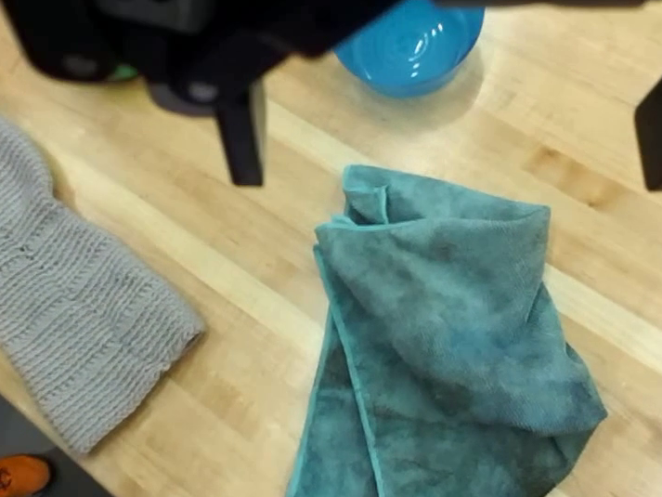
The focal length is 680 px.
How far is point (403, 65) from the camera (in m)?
0.425
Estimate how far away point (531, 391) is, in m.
0.358
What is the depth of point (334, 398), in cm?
40.4
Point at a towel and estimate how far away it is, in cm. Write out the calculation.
Position in the image: (448, 367)
Endpoints: (316, 367), (601, 401)
Size in the image = sqrt((601 - 316)^2 + (401 - 367)^2) = 287 px
Real size ≈ 15.7 cm
Depth = focal length * real size / size in the image = 680 * 15.7 / 287 = 37.2 cm
